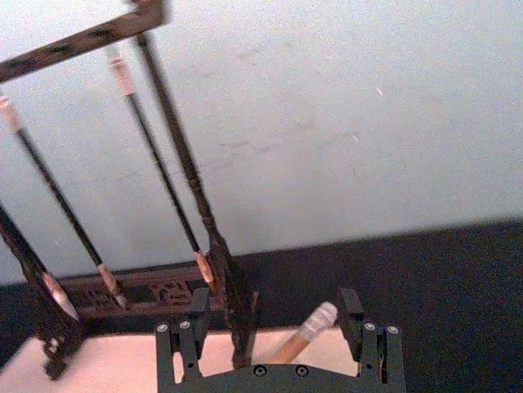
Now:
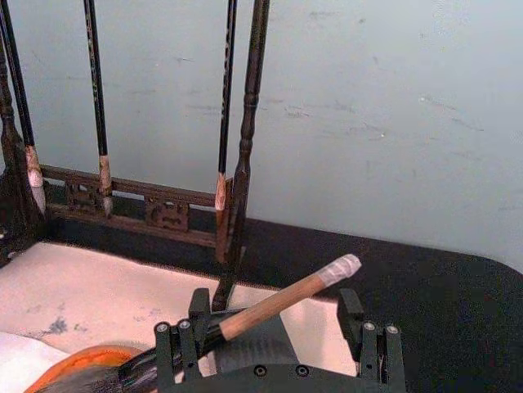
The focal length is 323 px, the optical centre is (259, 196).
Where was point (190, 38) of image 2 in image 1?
[146, 118]
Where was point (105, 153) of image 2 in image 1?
[100, 262]
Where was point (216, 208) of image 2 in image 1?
[206, 280]
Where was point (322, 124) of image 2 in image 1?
[293, 149]
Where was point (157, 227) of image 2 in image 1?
[169, 305]
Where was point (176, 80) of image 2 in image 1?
[150, 156]
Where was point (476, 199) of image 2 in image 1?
[479, 165]
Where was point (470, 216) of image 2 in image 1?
[479, 183]
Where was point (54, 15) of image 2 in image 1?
[35, 140]
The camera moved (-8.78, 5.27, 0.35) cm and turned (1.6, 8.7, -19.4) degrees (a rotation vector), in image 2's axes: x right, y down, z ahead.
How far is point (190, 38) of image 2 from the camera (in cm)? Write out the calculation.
Same point in image 1: (146, 118)
Lens distortion: small
Corrected for the turn = (146, 118) rotated by (-1.6, -8.7, 19.4) degrees = (123, 80)
Shift in x = 123 − 190 = -67 px
Pixels from centre = 123 − 259 = -136 px
Depth = (focal length × move right − pixels from centre × move ahead) / shift = (323 × (-8.78) − (-136) × 0.35) / (-67) = (-2835.94 − (-47.6)) / (-67) = -2788.34 / (-67) = 41.6 cm
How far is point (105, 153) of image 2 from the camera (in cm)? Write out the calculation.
Same point in image 1: (100, 262)
Lens distortion: small
Corrected for the turn = (100, 262) rotated by (-1.6, -8.7, 19.4) degrees = (17, 207)
Shift in x = 17 − 105 = -88 px
Pixels from centre = 17 − 259 = -242 px
Depth = (focal length × move right − pixels from centre × move ahead) / shift = (323 × (-8.78) − (-242) × 0.35) / (-88) = (-2835.94 − (-84.7)) / (-88) = -2751.24 / (-88) = 31.3 cm
